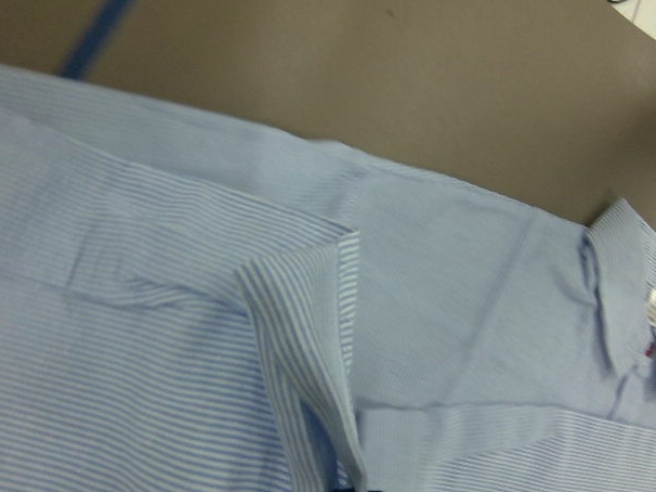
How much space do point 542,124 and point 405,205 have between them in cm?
13.0

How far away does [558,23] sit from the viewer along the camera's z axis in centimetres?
35.7

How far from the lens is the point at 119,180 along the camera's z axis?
0.746 feet

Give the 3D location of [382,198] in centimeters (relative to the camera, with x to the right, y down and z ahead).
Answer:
(3.1, -2.7, 29.0)

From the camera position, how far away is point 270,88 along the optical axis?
26.6 centimetres

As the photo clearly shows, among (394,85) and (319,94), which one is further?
(394,85)

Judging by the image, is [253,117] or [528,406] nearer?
[253,117]

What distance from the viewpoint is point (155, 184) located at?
0.233 metres

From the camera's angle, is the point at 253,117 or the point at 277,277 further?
the point at 253,117

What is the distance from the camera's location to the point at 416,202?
298mm

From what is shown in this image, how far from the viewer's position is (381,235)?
0.287 metres

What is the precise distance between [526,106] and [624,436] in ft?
0.794

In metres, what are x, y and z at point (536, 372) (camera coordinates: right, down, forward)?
(0.135, 0.082, 0.328)

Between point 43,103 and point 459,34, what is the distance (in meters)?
0.241

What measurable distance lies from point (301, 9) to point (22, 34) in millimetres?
137

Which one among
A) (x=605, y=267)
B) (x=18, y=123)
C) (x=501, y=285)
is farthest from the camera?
(x=605, y=267)

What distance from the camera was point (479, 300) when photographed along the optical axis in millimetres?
310

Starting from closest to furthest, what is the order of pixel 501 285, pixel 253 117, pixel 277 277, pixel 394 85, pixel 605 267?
pixel 277 277
pixel 253 117
pixel 394 85
pixel 501 285
pixel 605 267

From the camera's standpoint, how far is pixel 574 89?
363 mm

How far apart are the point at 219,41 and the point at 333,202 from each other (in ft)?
0.331

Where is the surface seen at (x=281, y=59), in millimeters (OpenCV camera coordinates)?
(-25, -100, 269)

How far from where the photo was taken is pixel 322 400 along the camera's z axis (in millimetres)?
171

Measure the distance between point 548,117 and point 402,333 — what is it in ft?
0.619
